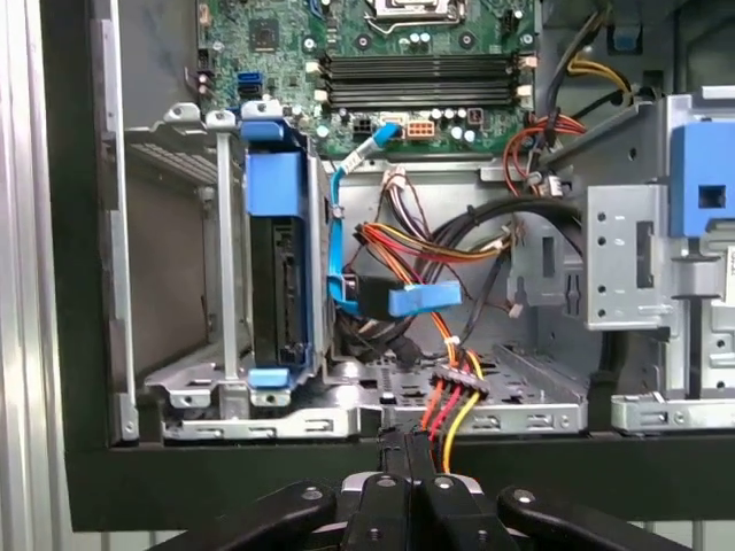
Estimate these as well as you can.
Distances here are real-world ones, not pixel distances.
As the crow flies, the spot at (275, 281) to the spot at (122, 271) is 6 centimeters.
Between the spot at (268, 181) and the spot at (552, 149), the one that lies farther from the camera is the spot at (552, 149).
When the spot at (704, 241) and the spot at (449, 297) are compared by camera distance, the farther is the spot at (704, 241).
Relative to the camera, the spot at (122, 271) sits at a depth of 18 centimeters.
Relative to the camera, the spot at (275, 281) sits at a depth of 20 centimeters.
The spot at (696, 137) is at a depth of 18 centimeters.
